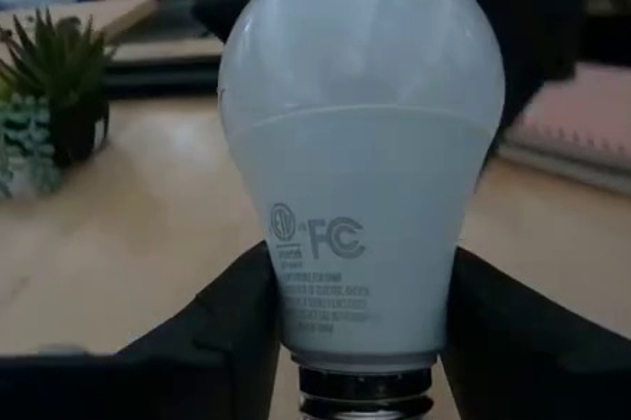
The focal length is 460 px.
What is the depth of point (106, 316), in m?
0.256
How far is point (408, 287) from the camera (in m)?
0.082
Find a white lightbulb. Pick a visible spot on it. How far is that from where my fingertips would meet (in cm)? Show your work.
Where the fingertips would meet: at (353, 260), depth ≈ 11.0 cm
White lightbulb: at (361, 73), depth ≈ 7.6 cm
Ahead = object depth - fingertip depth = 7.6 - 11.0 = -3.4 cm
Right of the fingertips ≈ -0.2 cm
Down from the fingertips ≈ -3.7 cm
Distance = √(ahead² + right² + down²) = √((-3.4)² + (-0.2)² + (-3.7)²) = 5.0 cm
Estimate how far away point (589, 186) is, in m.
0.285
